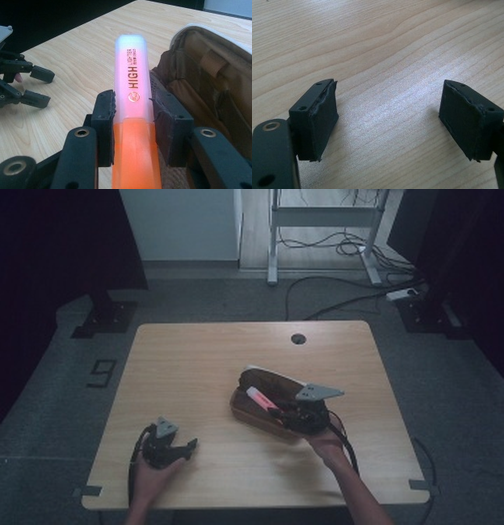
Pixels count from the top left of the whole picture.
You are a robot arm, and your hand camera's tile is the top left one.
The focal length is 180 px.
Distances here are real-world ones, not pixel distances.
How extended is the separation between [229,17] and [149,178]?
1.580ft

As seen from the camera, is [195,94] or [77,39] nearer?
[195,94]

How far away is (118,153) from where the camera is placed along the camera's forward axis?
7.7 centimetres

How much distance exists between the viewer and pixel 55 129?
0.841ft

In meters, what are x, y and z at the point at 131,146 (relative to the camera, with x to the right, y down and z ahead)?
(0.002, 0.023, 0.077)

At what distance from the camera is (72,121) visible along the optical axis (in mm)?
263

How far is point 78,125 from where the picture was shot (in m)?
0.26

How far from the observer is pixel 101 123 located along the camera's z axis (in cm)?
7.3

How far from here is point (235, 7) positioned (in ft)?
5.10

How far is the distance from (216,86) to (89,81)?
21.8cm

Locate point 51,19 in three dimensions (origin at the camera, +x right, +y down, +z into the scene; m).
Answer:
(-0.248, -0.248, 0.570)

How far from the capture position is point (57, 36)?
493 mm

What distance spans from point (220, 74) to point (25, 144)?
26.1 cm

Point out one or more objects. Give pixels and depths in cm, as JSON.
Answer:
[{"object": "highlighter", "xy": [132, 78], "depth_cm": 9.9}, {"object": "open pouch", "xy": [231, 98], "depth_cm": 16.5}]

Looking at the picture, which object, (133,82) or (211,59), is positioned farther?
(211,59)

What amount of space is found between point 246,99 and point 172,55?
118mm

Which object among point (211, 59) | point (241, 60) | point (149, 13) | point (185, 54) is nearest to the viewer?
point (241, 60)

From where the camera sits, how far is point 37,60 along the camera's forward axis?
0.41 meters
